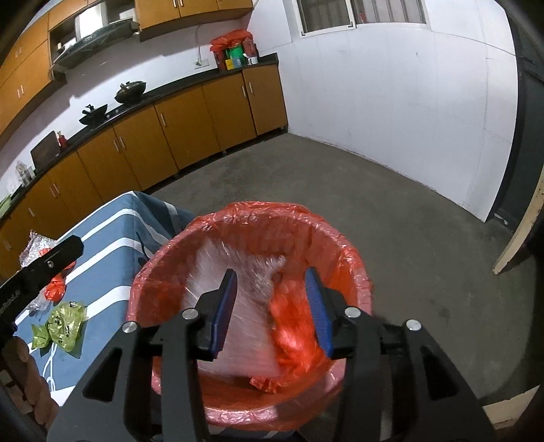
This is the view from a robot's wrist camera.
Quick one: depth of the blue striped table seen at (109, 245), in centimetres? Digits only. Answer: 31.7
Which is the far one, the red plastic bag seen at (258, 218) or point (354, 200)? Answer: point (354, 200)
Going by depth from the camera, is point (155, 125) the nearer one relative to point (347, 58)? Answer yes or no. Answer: No
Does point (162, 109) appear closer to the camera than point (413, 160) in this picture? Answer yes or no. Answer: No
